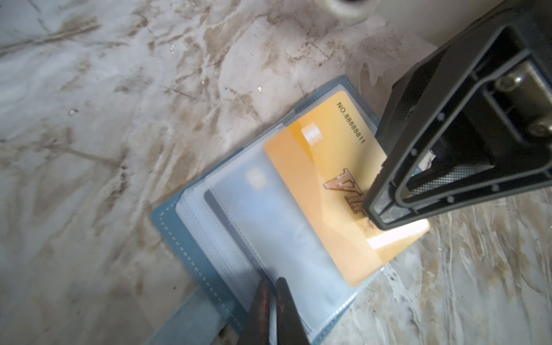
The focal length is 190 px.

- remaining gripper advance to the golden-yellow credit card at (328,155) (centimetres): 3.6
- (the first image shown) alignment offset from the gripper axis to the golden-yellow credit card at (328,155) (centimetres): 3.1 to the right, 5.3 up
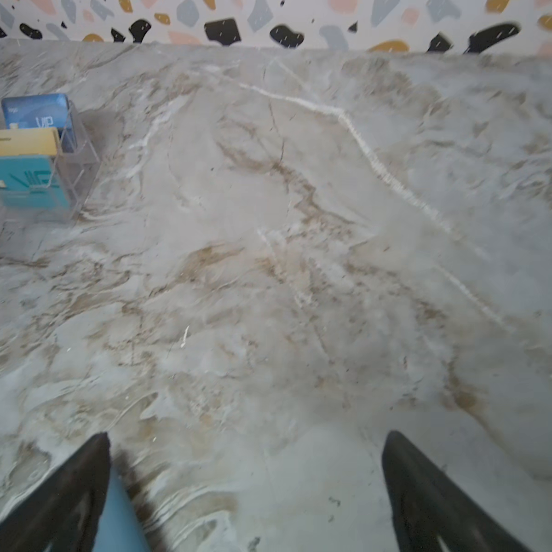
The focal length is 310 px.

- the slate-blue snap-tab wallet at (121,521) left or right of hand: left
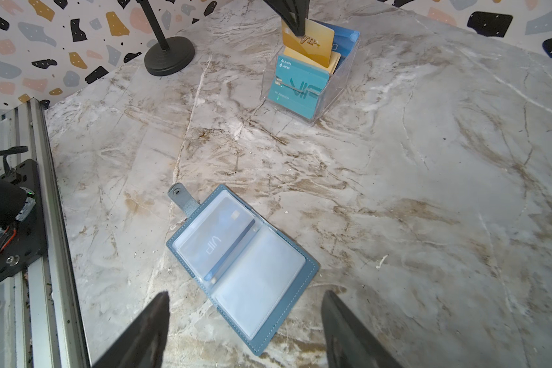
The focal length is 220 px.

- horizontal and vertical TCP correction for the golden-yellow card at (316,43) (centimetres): 10.2 to the right, 10.6 up
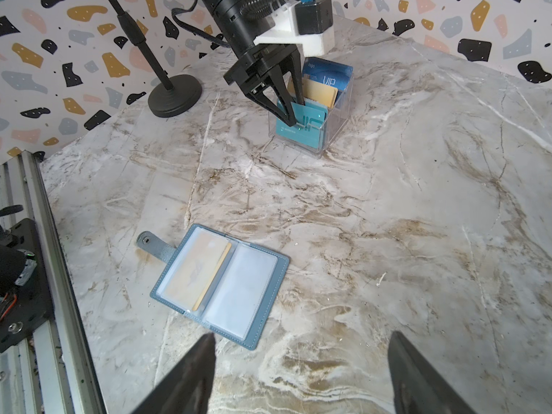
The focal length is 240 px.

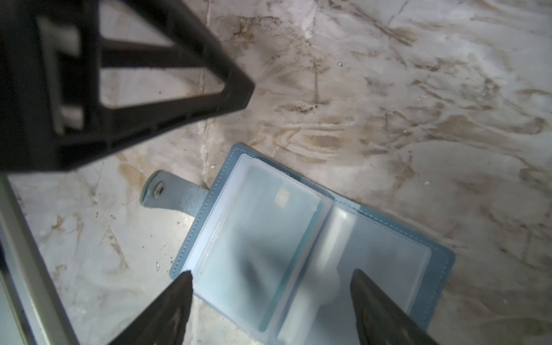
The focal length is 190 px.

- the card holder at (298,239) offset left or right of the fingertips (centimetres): 1.9 to the right
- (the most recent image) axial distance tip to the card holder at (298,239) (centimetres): 3.3
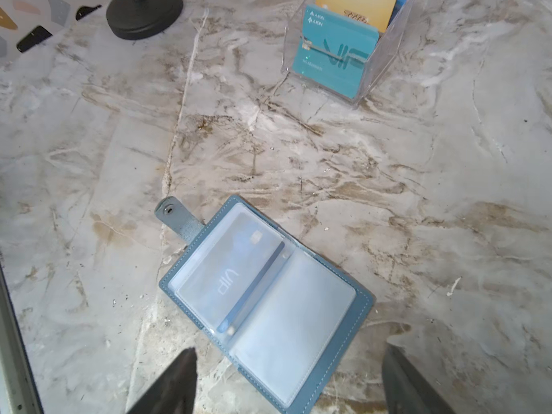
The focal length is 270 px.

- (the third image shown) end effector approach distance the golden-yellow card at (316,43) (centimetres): 28.4
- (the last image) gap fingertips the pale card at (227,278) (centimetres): 14.6
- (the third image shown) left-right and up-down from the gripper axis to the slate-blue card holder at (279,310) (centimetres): 3.6 to the right, 12.6 down
